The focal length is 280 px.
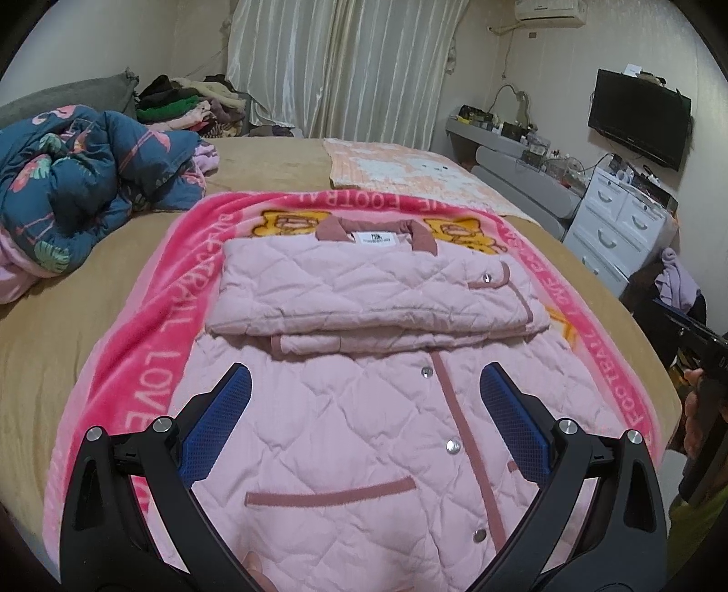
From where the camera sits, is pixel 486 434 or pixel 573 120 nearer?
pixel 486 434

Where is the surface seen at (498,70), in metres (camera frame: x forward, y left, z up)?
(2.054, -1.454, 2.355)

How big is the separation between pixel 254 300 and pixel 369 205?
476 millimetres

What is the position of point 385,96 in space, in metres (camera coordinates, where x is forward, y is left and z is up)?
(2.269, -0.211, 1.882)

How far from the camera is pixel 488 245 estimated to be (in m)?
0.654

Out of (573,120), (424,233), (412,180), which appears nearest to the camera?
(424,233)

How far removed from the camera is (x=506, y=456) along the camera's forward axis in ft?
0.738

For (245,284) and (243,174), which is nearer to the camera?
(245,284)

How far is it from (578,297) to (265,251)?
68.4cm

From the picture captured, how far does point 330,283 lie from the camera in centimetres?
35.2

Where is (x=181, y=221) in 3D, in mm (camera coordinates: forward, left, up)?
(514, 404, 152)

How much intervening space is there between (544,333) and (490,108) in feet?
10.054

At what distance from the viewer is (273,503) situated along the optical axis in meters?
0.169

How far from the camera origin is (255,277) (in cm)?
34.9

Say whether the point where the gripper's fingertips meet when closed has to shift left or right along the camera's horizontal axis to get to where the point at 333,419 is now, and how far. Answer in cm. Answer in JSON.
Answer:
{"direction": "left", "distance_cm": 2.8}

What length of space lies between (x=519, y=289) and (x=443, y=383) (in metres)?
0.242

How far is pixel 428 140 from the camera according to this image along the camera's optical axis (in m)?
2.602

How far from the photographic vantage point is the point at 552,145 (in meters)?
1.690

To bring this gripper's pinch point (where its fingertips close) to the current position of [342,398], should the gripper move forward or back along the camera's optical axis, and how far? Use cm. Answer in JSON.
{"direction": "forward", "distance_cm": 13.9}

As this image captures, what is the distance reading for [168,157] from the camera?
1.899 feet

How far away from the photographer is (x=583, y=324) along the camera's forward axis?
0.461 meters

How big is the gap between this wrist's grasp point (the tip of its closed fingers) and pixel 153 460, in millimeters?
100

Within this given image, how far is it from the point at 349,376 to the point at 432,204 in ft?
1.896

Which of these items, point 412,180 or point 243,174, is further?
point 412,180

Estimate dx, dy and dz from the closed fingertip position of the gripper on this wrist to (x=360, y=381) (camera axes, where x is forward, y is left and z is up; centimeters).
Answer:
(16.1, 0.3, -6.4)

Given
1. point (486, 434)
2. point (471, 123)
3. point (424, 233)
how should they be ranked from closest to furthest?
point (486, 434) → point (424, 233) → point (471, 123)

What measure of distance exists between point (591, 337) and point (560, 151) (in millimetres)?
2007
